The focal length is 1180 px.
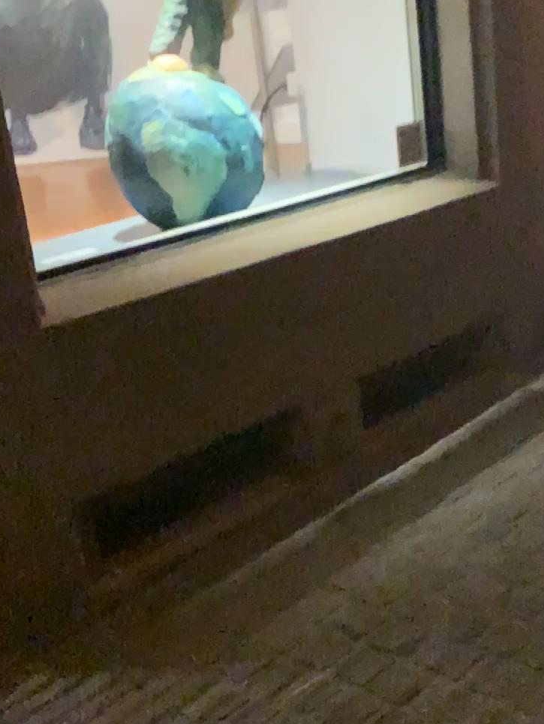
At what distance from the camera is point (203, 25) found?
318cm

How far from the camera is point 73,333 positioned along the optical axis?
7.87ft

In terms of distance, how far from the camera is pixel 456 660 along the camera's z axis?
7.15 feet

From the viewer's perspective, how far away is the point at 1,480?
7.59ft

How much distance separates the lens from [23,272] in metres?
2.35

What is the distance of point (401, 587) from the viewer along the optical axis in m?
2.44

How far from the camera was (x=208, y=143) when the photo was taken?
119 inches

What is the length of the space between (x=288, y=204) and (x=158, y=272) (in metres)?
0.65

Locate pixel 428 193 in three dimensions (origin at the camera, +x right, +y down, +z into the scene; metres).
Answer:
(0.43, -0.47, 3.25)

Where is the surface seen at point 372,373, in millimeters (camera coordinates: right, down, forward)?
(281, 33, 3283)

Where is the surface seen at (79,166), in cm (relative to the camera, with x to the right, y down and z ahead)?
(-67, -69, 422)

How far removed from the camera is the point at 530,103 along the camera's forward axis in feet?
11.6

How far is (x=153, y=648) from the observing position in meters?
2.37
